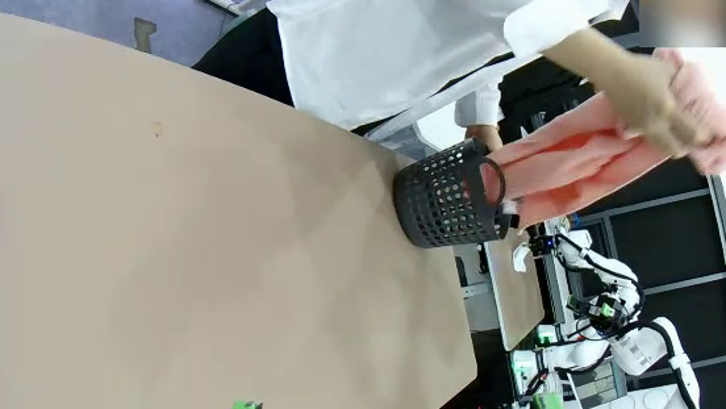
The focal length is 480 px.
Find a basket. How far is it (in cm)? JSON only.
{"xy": [442, 204], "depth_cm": 96.6}
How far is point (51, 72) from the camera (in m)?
0.35
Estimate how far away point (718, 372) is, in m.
4.01
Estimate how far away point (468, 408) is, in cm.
222.9
